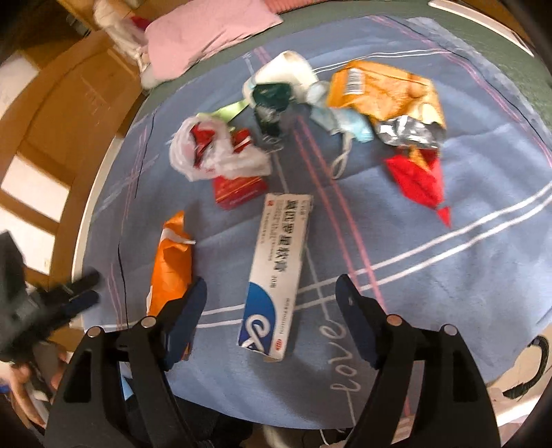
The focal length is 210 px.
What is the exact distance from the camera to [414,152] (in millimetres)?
126

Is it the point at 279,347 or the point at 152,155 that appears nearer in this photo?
the point at 279,347

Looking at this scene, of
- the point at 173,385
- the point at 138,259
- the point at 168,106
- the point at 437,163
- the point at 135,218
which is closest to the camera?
the point at 437,163

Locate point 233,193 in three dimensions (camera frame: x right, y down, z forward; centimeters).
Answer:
(-4.1, -3.1, 21.3)

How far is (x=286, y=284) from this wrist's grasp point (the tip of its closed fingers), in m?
0.031

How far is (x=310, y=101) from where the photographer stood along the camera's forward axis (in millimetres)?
204

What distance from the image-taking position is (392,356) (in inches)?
2.03

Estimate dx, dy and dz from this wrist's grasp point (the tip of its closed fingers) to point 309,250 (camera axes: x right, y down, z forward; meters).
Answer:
(0.030, -0.013, 0.051)

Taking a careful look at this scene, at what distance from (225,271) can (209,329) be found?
0.064 meters

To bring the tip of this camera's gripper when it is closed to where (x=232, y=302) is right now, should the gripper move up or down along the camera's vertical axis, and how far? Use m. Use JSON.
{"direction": "down", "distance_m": 0.039}

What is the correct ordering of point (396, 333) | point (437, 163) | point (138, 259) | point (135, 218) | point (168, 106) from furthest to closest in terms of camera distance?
1. point (168, 106)
2. point (135, 218)
3. point (138, 259)
4. point (437, 163)
5. point (396, 333)

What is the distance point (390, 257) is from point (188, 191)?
254 mm

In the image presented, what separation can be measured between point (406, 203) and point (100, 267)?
50.9cm

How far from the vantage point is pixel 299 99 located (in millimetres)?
214

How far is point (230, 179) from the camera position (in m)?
0.208

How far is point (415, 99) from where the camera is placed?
0.137 meters

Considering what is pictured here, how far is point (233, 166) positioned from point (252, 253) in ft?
0.271

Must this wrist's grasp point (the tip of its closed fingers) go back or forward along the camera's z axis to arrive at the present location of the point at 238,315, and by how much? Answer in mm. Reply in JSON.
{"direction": "forward", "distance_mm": 54}

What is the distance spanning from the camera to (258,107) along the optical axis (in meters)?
0.203

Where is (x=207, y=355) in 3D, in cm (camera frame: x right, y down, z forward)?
(-6.7, 13.4, 17.9)

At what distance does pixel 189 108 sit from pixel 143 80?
59.9 cm

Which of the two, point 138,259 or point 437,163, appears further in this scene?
point 138,259

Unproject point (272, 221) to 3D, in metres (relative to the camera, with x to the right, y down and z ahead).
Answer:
(-0.001, -0.002, 0.179)

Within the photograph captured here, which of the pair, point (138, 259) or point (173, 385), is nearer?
point (173, 385)

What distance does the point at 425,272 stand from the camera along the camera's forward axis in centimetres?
13.3

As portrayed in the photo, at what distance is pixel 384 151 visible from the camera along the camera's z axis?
0.601 ft

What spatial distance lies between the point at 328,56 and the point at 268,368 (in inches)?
17.87
